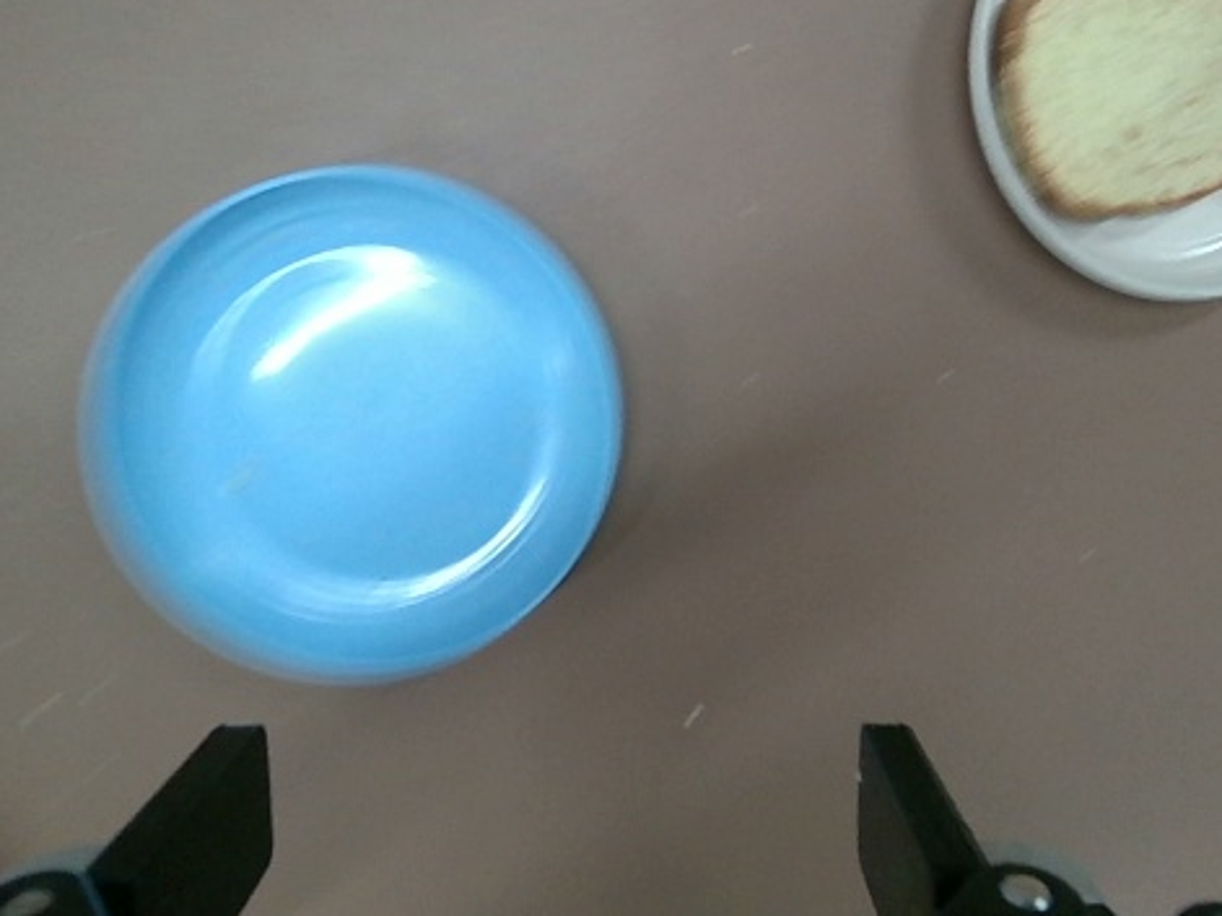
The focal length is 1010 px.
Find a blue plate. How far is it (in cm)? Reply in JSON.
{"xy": [351, 421], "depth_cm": 40.7}
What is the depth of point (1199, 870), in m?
0.478
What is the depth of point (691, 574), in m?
0.436
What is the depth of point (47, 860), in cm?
41.5
